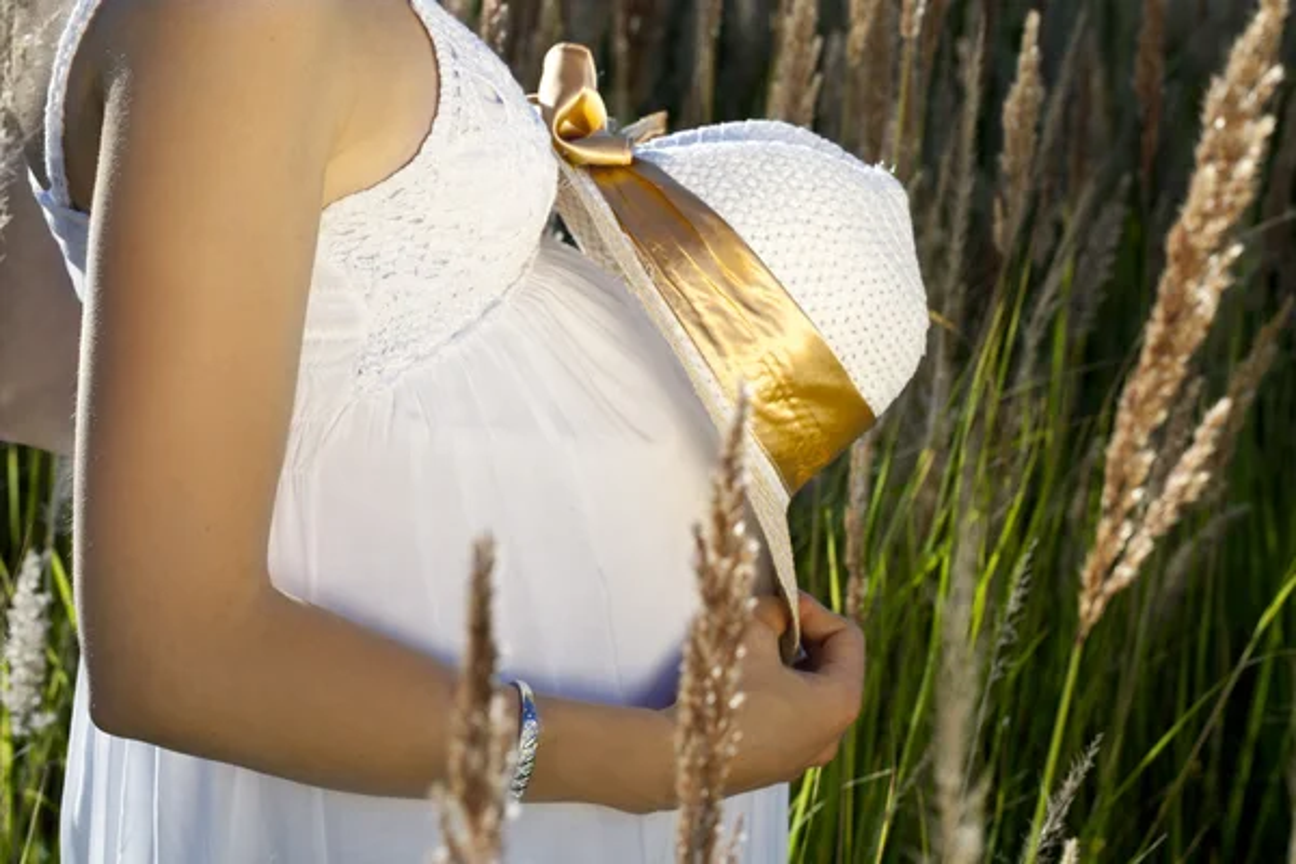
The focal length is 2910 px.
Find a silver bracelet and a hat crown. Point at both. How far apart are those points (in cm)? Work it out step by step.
Silver bracelet: at (525, 741), depth ≈ 125.7 cm
Hat crown: at (817, 238), depth ≈ 144.1 cm
Gap in the image plane ≈ 26.7 cm
Depth gap = 144.1 - 125.7 = 18.4 cm
Straight-line distance = √(gap in the image plane² + depth gap²) = √(26.7² + 18.4²) = 32.4 cm
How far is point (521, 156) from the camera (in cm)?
133.3
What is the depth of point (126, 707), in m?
1.193
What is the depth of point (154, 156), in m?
1.151
